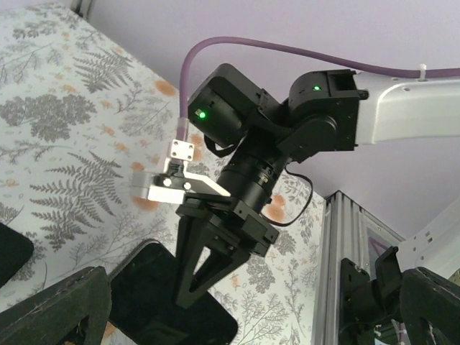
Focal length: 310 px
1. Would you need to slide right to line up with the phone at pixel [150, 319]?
no
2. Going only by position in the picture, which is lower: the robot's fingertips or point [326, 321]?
point [326, 321]
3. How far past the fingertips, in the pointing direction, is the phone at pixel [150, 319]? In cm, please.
roughly 12.2 cm
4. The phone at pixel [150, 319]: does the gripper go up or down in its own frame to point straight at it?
down
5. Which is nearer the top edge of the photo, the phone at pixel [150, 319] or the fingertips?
the fingertips
